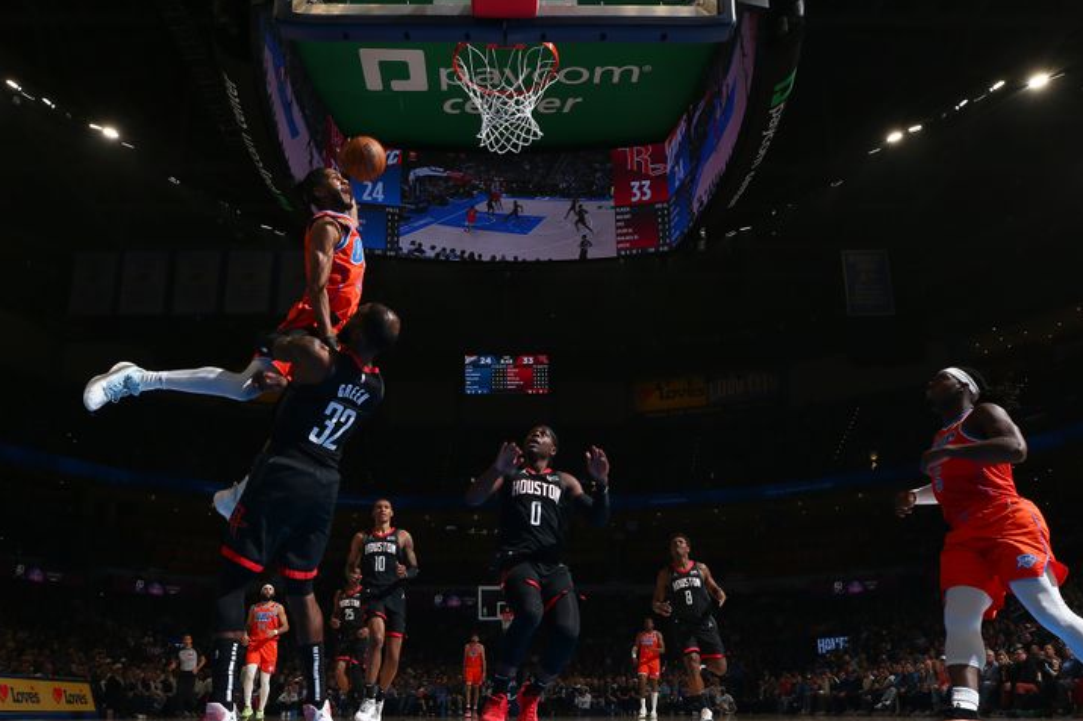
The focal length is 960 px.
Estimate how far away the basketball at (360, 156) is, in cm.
590.6
